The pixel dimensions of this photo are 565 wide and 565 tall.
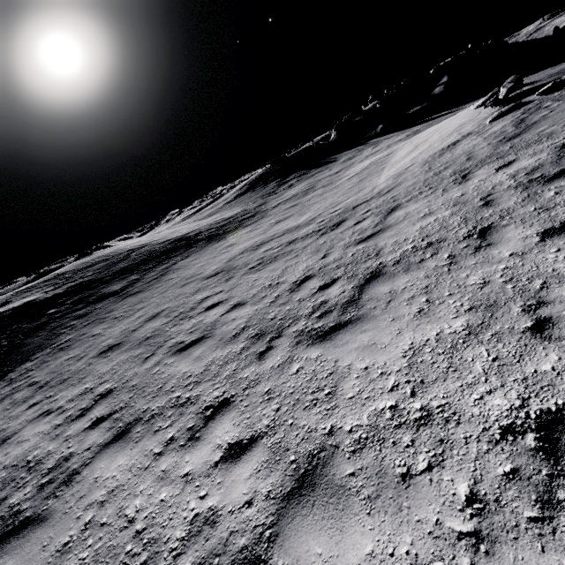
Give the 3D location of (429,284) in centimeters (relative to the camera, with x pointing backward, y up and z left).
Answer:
(-490, -4, -255)

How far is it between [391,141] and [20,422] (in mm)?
27503

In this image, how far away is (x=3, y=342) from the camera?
15000 mm

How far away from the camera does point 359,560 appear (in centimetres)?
221

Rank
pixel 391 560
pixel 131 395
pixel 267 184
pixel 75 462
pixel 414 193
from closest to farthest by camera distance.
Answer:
1. pixel 391 560
2. pixel 75 462
3. pixel 131 395
4. pixel 414 193
5. pixel 267 184

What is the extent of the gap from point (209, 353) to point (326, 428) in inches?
151

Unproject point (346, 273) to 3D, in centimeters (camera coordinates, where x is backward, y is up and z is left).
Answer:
(-688, 23, -156)

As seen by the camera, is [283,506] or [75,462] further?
[75,462]

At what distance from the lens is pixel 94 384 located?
779 cm

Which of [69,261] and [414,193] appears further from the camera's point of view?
[69,261]

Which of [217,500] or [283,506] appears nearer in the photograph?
[283,506]

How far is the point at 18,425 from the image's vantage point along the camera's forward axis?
7535 mm

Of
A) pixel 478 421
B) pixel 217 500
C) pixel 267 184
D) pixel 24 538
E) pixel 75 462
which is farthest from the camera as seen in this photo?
pixel 267 184

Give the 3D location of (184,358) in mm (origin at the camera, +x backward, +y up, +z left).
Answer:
(-6844, -1850, 2385)

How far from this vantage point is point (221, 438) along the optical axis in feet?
13.3

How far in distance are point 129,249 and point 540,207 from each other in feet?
93.9

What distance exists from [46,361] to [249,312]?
9.73 meters

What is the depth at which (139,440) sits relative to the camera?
486 centimetres

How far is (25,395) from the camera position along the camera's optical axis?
9281 mm

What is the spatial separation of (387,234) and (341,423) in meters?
5.66

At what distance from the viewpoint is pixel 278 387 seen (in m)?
4.46

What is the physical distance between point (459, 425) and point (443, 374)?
0.65 metres

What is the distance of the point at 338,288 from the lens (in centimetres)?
641
